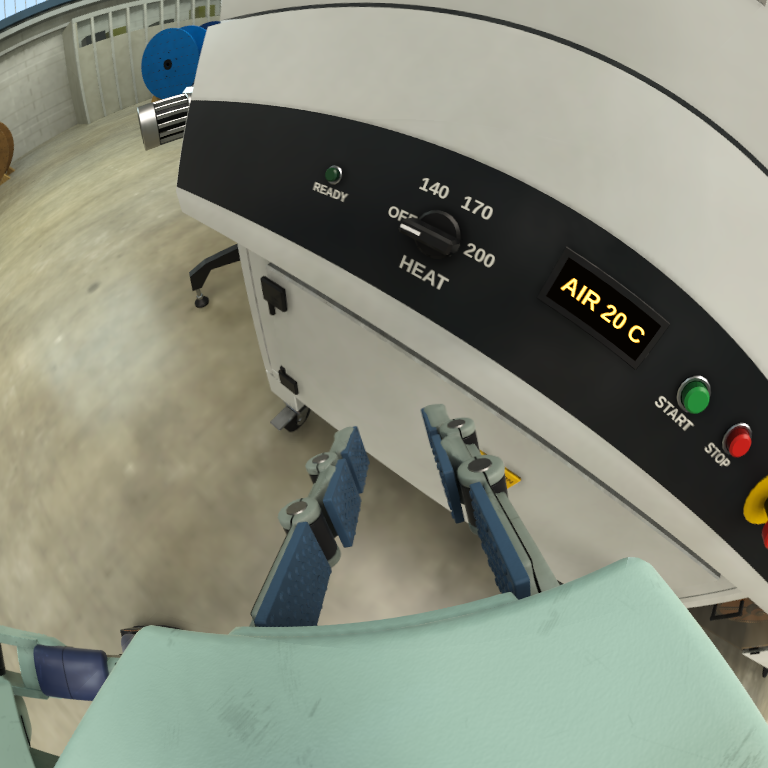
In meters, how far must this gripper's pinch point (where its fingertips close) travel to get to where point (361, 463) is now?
0.020

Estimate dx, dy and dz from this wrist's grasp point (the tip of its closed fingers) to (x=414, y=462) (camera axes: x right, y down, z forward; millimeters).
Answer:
(47, 99, 397)

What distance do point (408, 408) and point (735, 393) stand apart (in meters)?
0.379

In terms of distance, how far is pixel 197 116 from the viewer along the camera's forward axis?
266 millimetres

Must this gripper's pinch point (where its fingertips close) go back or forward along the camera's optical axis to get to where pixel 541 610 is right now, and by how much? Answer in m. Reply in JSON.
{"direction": "back", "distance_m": 0.133}

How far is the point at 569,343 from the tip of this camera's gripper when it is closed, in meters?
0.138

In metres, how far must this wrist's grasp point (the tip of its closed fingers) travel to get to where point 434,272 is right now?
0.133

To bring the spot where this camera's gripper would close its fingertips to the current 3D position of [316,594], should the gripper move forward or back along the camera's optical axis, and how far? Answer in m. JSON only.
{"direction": "back", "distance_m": 0.075}

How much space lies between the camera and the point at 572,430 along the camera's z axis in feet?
0.749

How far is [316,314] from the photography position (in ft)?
1.438

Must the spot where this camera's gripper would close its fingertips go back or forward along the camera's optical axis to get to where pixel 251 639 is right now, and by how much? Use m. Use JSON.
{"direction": "back", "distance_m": 0.126}

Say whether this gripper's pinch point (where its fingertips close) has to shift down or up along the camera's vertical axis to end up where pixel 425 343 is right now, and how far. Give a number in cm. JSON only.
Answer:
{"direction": "up", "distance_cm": 6.7}

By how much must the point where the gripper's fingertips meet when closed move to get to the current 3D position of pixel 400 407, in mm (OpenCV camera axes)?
(18, -2, 301)

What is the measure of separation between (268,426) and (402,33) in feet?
3.287

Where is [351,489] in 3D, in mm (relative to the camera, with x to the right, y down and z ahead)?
(-14, 46, 143)

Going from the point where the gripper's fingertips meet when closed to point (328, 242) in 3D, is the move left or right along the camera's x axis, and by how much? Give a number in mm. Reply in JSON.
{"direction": "left", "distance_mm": 52}

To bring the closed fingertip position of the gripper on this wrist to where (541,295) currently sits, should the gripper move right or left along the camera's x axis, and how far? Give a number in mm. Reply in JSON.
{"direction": "right", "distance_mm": 96}

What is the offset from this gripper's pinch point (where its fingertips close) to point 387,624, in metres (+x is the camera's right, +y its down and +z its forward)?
(-0.005, 0.005, -0.121)

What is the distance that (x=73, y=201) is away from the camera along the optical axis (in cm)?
170.0

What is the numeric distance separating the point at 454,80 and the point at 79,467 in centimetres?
134.2
